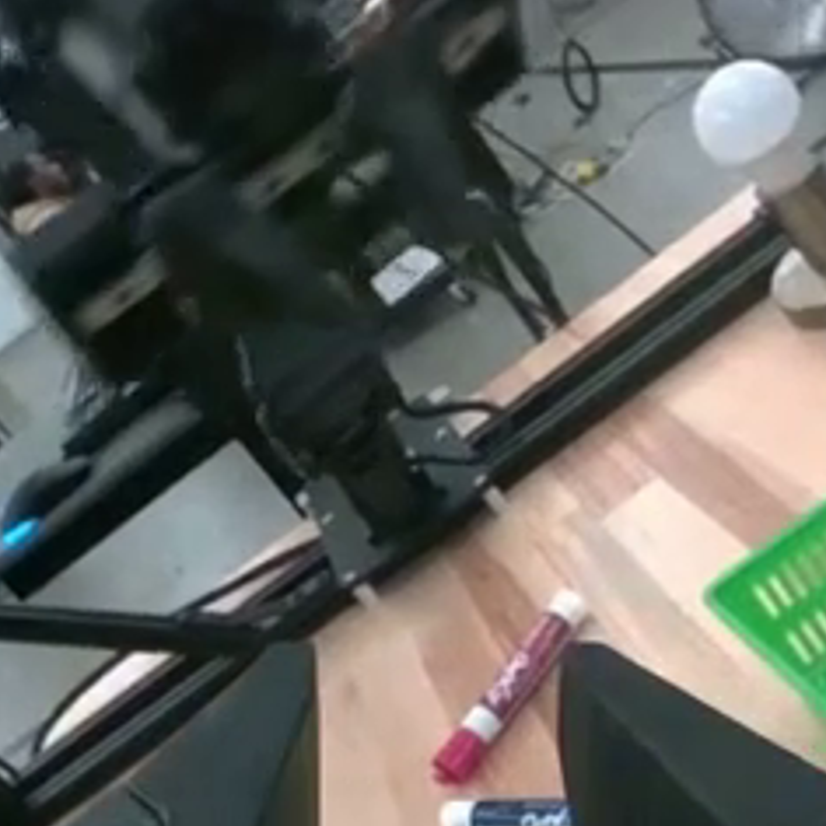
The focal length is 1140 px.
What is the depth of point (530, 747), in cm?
53.4
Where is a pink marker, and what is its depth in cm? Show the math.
Pixel: (561, 614)
Edges: (441, 781), (580, 597)
Size in pixels = √((580 − 441)² + (781 − 597)²) = 231 px
True size ≈ 12.0 cm
Depth = focal length × true size / size in pixels = 1140 × 12.0 / 231 = 59.2 cm
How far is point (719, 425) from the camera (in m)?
0.649
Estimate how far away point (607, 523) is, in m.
0.644
